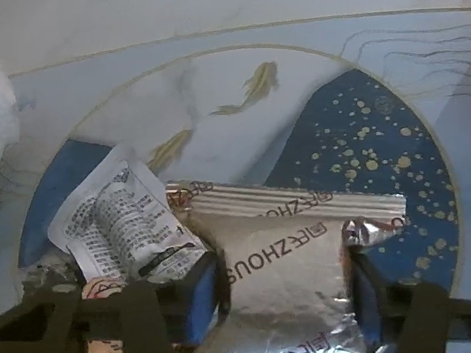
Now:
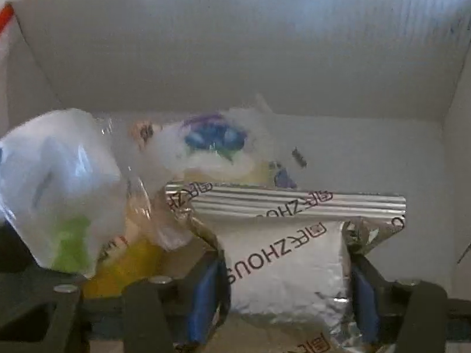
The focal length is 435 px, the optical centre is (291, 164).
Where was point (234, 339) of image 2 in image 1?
moved
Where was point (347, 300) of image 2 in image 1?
on the gripper
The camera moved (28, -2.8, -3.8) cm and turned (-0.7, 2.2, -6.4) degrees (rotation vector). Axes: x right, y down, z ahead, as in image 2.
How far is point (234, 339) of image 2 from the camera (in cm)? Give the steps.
Match in image 1: it moved, so can't triangulate
Depth by eye ≈ 10.8 cm
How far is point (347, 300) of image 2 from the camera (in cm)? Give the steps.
Match in image 1: it moves with the camera, so can't triangulate
Depth by eye ≈ 11.2 cm
